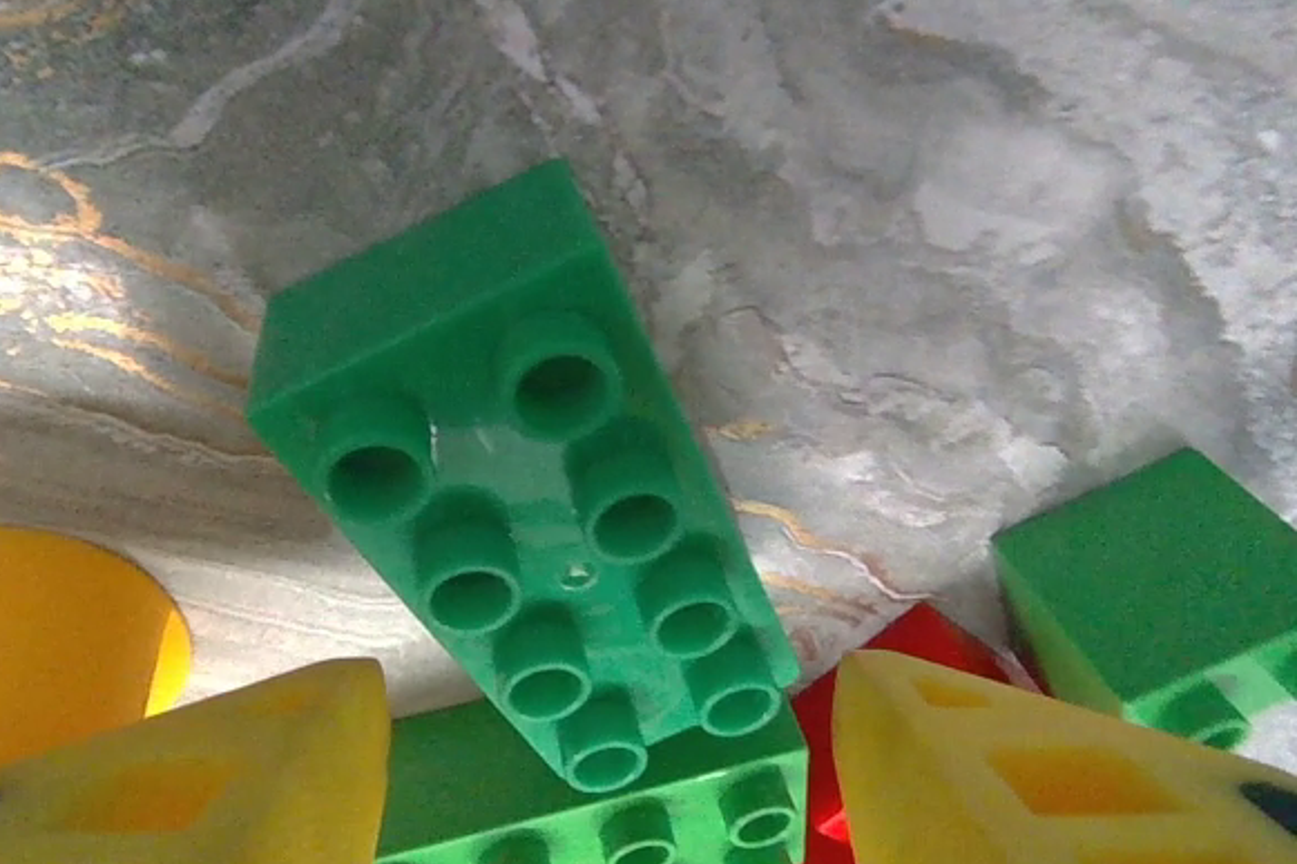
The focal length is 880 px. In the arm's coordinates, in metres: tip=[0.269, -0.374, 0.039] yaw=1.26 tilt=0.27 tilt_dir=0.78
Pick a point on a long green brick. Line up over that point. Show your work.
Long green brick: pixel (527, 516)
Spot straight below the gripper: (602, 691)
Gap right in the picture ≈ -0.006 m
Gap up in the picture ≈ 0.025 m
Picture right, in the arm's axes = (cos(yaw), sin(yaw)) = (cos(1.26), sin(1.26)) = (0.306, 0.952)
Picture up, in the arm's axes = (-sin(yaw), cos(yaw)) = (-0.952, 0.306)
Move = gap right * picture right + gap up * picture up = -0.006 * (0.306, 0.952) + 0.025 * (-0.952, 0.306) = (-0.026, 0.002) m
Goal = tip + move = (0.269, -0.374) + (-0.026, 0.002) = (0.243, -0.372) m
Length of the move = sqrt((-0.026)^2 + 0.002^2) = 0.026 m
Lined up to begin with (within 0.02 m)? 0.026 >= 0.02, so no
